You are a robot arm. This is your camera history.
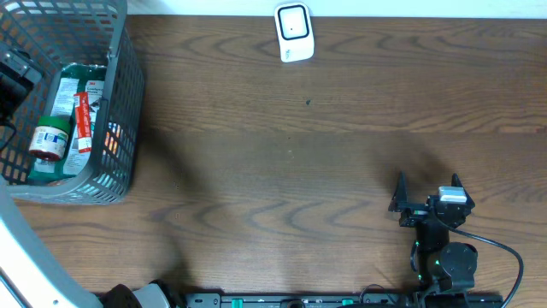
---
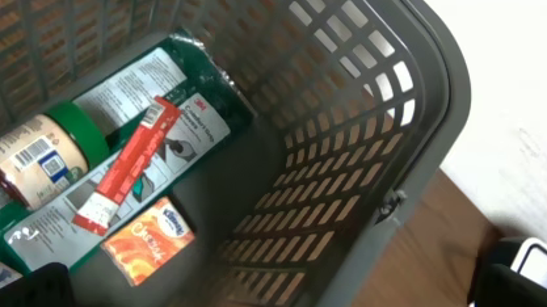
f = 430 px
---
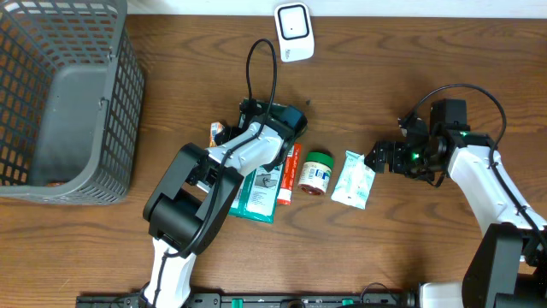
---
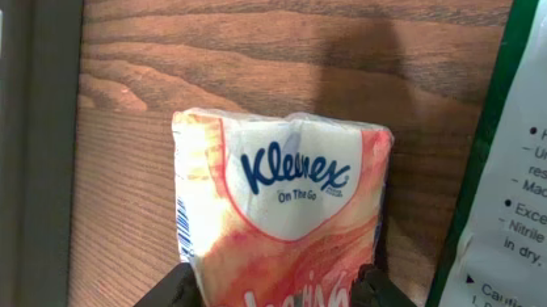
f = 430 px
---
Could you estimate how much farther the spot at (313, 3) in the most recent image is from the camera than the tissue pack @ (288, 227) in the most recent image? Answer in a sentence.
The gap is 1.8 inches.
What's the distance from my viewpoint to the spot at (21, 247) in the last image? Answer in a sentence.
The camera is 9.5 inches from the spot at (21, 247) in the last image.
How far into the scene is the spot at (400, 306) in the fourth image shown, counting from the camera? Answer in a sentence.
That's 2.9 inches.
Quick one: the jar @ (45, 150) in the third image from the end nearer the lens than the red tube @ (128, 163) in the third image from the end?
Yep
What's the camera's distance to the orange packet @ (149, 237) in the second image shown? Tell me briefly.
Approximately 16.3 inches.
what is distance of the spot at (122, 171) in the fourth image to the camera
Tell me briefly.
8.6 inches or so.
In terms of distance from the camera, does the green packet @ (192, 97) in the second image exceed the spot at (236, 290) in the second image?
Yep
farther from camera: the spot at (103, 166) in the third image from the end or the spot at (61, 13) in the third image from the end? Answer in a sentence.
It would be the spot at (103, 166) in the third image from the end.
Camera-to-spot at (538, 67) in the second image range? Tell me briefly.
Roughly 19.2 inches from the viewpoint.
